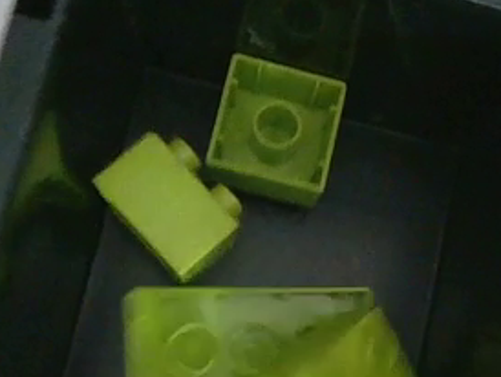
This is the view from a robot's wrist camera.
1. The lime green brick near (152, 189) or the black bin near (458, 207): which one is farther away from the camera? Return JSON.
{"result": "black bin"}
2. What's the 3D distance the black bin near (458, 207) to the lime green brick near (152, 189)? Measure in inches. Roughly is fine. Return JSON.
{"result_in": 3}
